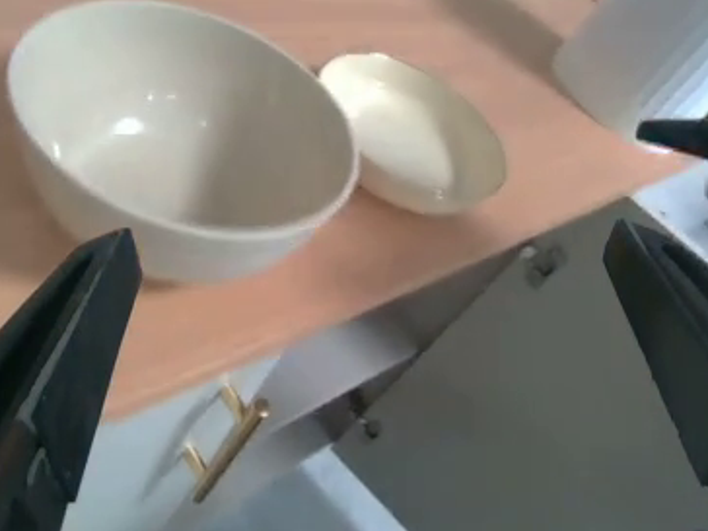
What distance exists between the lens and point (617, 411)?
69.4 centimetres

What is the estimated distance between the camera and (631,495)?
0.72 m

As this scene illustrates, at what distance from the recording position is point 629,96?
21.09 inches

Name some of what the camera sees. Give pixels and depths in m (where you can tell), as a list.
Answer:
- shallow cream dish (419, 127): 0.442 m
- white ribbed container (691, 14): 0.486 m
- deep cream bowl (181, 137): 0.315 m
- brass handle (232, 448)

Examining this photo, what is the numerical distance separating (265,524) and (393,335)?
1.385 feet

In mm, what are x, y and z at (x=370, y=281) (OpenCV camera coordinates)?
(8, 8, 333)

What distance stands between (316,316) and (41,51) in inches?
6.44

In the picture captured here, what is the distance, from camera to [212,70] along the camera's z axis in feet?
1.02

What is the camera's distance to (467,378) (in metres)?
0.82

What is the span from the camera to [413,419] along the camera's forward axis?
0.91m

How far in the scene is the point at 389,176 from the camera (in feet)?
1.16

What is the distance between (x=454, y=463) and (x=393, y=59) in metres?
0.62

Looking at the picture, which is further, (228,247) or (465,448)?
(465,448)

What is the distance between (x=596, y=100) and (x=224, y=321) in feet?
1.36

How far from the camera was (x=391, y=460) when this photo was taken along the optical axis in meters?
0.96

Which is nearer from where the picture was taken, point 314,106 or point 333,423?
point 314,106

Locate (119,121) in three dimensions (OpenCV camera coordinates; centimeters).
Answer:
(-11.2, -6.9, 30.1)

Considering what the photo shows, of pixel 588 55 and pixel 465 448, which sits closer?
pixel 588 55
